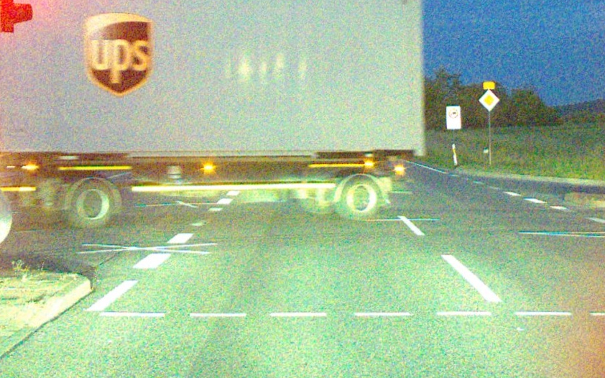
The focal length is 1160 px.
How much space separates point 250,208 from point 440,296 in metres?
12.9

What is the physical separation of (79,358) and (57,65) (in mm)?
11217

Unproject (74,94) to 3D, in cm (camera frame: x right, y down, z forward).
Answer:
(-366, -145, 1862)

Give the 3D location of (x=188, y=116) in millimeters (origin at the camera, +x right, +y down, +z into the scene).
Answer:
(-1889, -1148, 19281)

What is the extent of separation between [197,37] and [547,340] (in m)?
11.8

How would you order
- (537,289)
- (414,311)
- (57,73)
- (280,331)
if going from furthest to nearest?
(57,73)
(537,289)
(414,311)
(280,331)

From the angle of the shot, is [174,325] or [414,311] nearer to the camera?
[174,325]

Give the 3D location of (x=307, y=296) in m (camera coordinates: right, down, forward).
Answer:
(0.04, 0.96, 10.95)

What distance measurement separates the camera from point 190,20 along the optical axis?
1927 centimetres

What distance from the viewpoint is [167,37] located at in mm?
19134

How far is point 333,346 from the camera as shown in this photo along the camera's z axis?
8.43m

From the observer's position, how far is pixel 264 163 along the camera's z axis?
20.5 m

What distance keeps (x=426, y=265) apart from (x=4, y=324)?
574 cm

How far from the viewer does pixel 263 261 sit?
1385cm

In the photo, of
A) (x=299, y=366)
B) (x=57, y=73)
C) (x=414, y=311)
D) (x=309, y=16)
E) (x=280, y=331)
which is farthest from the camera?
(x=309, y=16)

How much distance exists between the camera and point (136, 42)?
1897cm

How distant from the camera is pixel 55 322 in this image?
932cm

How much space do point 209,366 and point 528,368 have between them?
208cm

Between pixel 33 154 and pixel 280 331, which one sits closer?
pixel 280 331

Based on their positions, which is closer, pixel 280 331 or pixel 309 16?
pixel 280 331

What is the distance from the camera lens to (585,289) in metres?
11.4

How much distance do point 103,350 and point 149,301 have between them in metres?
2.35

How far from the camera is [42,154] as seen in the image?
18697mm
